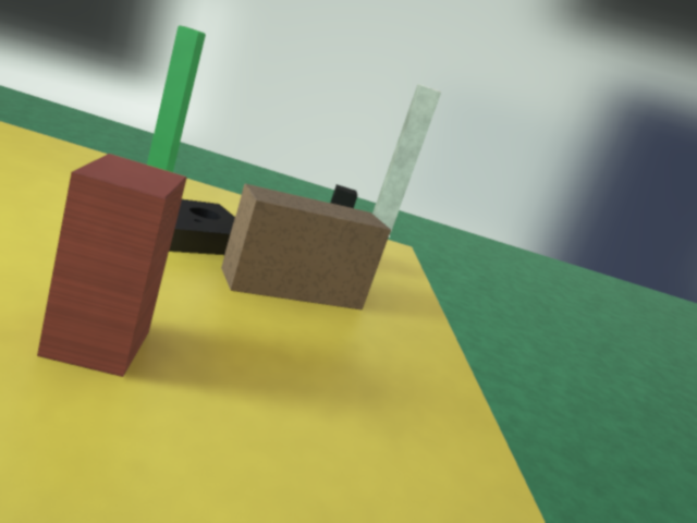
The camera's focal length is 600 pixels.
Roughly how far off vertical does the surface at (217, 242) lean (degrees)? around 0°
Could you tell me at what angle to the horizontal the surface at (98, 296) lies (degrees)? around 90°
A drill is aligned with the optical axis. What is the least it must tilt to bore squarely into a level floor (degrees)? around 73°
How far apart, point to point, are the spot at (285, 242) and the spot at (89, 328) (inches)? around 8 in
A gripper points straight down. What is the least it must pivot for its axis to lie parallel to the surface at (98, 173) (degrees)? around 88°
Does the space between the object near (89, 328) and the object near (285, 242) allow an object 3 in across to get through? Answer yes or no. yes
